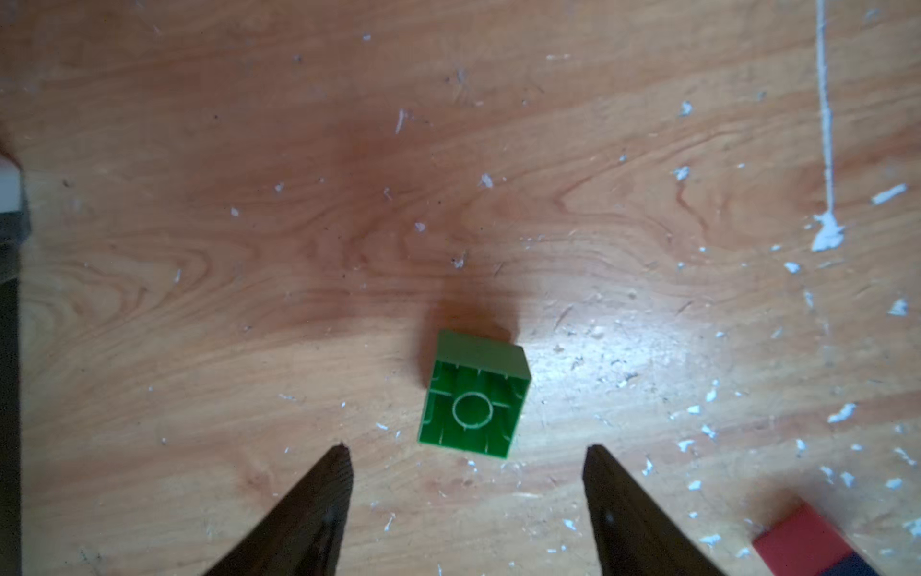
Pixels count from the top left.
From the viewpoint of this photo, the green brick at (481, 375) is 108 mm away.
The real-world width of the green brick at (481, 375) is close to 32 mm.
